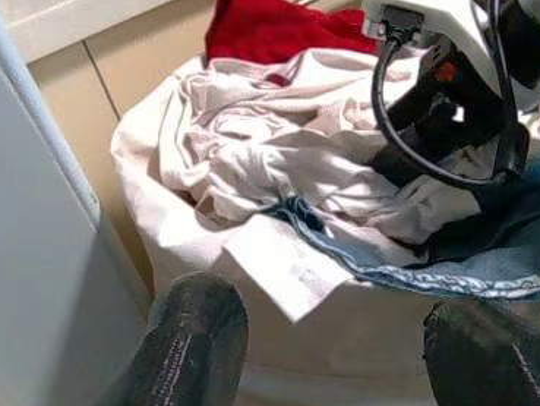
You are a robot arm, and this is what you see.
How far into the scene is the spot at [392, 318], counting from the camera, in centimeters?
=> 28.5
What's the range from the camera to the bag @ [319, 390], in centimeters?
=> 31.3
What's the length of the vector from the spot at [19, 330] to the bag @ [319, 390], in centimeters?
=> 18.9
